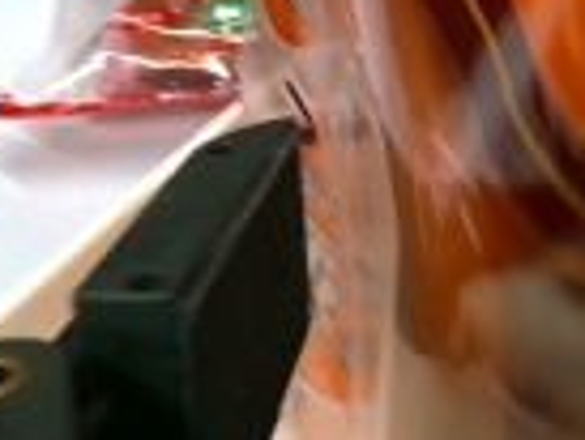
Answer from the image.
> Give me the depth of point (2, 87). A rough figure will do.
34 cm.
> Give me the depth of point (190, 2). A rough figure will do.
31 cm.
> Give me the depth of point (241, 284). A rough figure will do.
8 cm.
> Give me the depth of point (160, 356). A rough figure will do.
7 cm.
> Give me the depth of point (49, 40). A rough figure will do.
35 cm.
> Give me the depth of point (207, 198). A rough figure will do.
9 cm.
